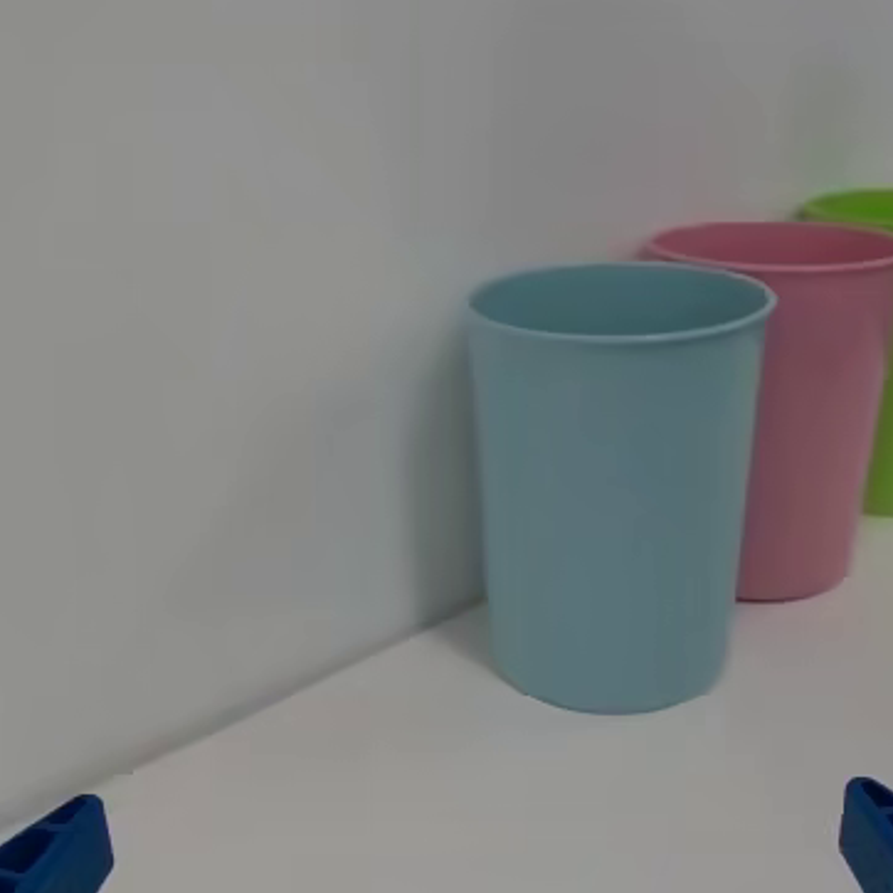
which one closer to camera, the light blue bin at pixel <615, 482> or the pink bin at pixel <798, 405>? the light blue bin
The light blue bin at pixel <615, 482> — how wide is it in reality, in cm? 14.5 cm
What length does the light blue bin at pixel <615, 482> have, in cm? 26.8 cm
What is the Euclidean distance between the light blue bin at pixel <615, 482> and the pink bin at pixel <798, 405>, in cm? 16.7 cm
